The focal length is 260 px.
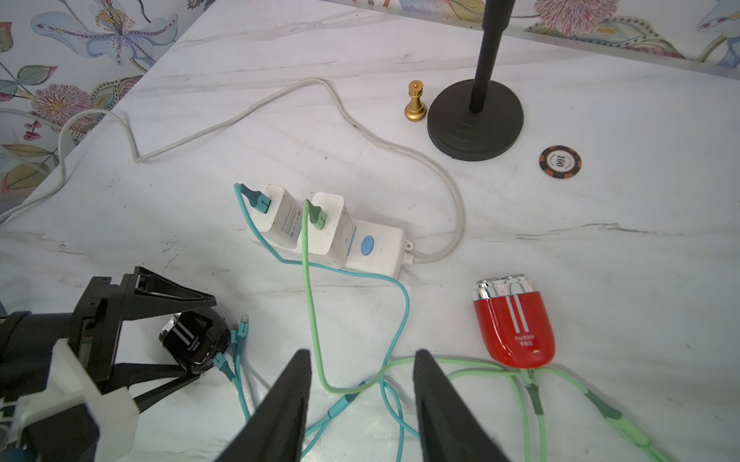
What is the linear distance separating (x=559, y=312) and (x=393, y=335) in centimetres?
15.8

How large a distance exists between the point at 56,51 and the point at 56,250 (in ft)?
1.141

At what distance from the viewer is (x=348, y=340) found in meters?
0.272

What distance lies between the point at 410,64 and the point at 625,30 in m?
0.272

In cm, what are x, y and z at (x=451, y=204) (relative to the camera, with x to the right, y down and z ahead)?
(10.6, -1.8, 30.2)

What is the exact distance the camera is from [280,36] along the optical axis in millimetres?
488

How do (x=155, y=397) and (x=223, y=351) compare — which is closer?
(x=155, y=397)

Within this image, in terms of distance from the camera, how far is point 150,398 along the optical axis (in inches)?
9.46

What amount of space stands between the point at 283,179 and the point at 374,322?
218mm

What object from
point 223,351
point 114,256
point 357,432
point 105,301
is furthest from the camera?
point 114,256

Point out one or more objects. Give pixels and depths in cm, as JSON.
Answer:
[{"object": "power strip", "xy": [375, 248], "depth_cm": 27.1}]

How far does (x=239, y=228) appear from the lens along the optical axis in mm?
352

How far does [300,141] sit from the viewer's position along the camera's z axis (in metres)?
0.384

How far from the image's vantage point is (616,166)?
27.9 centimetres

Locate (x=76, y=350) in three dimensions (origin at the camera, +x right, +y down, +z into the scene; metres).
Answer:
(-0.214, 0.091, 0.194)

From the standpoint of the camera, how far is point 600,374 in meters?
0.221

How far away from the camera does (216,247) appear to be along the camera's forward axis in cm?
34.8

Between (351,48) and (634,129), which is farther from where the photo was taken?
(351,48)
